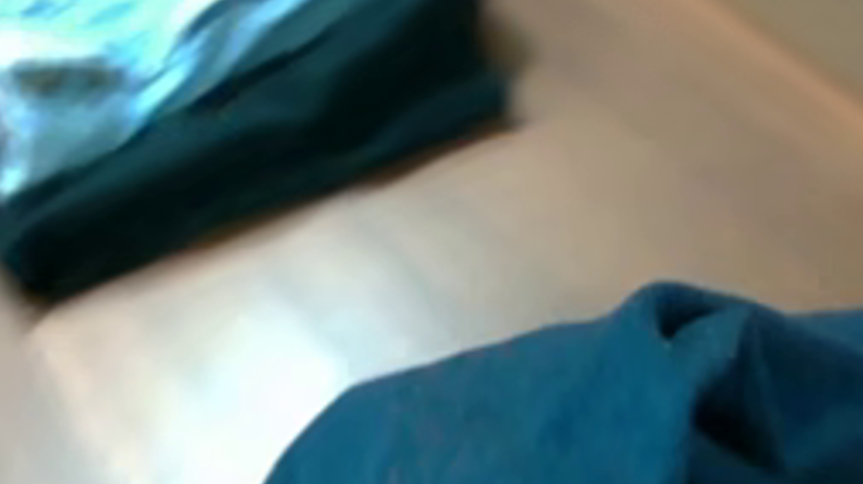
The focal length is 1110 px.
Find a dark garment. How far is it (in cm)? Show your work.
Pixel: (393, 90)
Edge pixels: (22, 289), (478, 14)
Span in pixels = sqrt((478 - 22)^2 + (289 - 14)^2) = 533 px
Real span: about 24.0 cm
Depth = focal length * real span / span in pixels = 1110 * 24.0 / 533 = 50.0 cm
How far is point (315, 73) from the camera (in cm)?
49.0
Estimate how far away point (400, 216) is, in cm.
49.8
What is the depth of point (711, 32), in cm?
56.8
